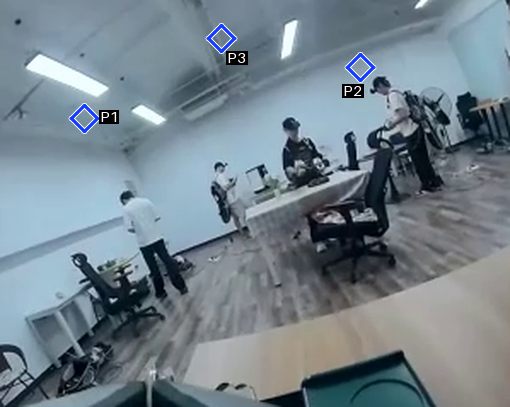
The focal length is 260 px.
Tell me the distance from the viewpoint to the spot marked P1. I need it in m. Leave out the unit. 3.65
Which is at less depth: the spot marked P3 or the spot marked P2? spot marked P3
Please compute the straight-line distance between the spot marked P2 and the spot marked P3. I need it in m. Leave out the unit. 2.83
